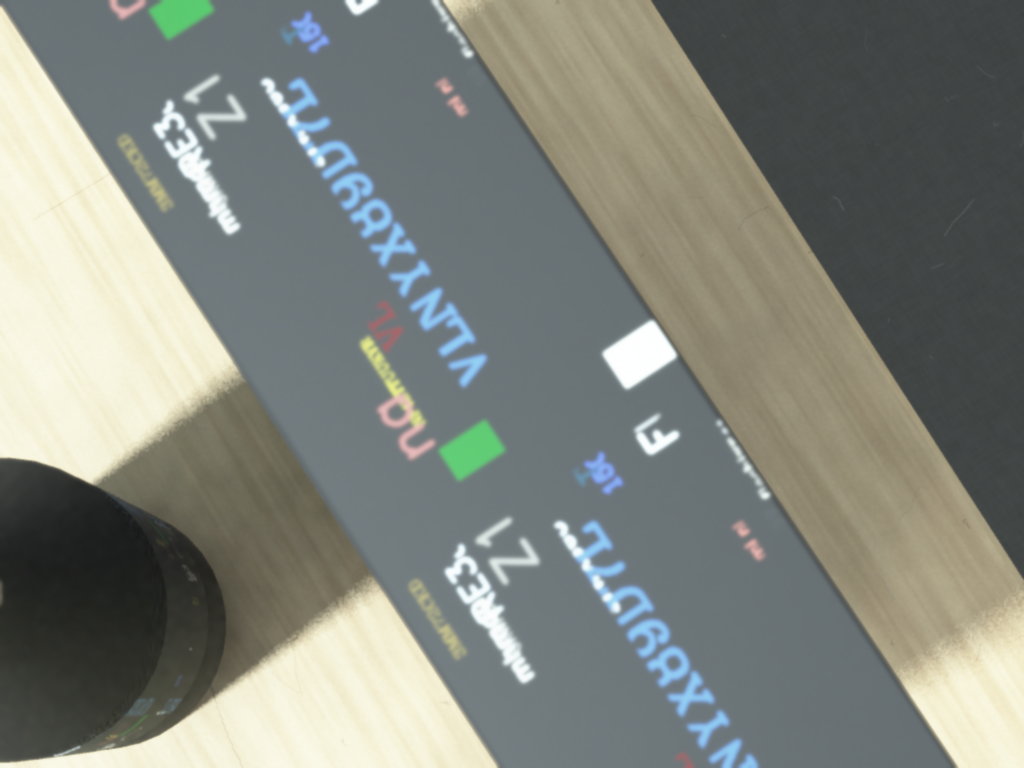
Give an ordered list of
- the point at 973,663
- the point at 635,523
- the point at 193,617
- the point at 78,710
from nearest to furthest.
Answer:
the point at 635,523
the point at 78,710
the point at 193,617
the point at 973,663

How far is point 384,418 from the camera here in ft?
1.247

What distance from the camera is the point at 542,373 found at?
0.381 meters

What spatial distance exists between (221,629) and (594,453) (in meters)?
0.288

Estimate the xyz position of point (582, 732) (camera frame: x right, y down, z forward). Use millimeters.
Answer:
(10, 49, 375)

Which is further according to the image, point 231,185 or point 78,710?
point 78,710

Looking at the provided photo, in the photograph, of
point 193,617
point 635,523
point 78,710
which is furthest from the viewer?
point 193,617

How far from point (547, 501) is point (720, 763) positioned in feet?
0.144

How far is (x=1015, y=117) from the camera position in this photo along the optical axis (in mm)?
1522

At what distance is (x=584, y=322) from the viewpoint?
38.2 cm

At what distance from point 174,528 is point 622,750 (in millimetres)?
296

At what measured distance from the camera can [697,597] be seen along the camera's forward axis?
1.238 ft

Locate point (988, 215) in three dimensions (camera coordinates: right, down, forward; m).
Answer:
(0.270, -0.096, 1.516)

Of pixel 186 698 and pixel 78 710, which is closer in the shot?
pixel 78 710

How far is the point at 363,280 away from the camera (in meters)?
0.382

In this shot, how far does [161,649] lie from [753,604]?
0.659 feet

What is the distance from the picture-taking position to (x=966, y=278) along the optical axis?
151.2cm

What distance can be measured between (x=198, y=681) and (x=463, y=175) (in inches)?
10.81

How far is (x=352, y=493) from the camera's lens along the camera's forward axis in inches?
14.92

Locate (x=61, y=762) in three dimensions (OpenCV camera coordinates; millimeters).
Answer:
(-111, 93, 658)

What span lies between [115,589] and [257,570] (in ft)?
0.501

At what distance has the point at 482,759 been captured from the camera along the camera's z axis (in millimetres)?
658
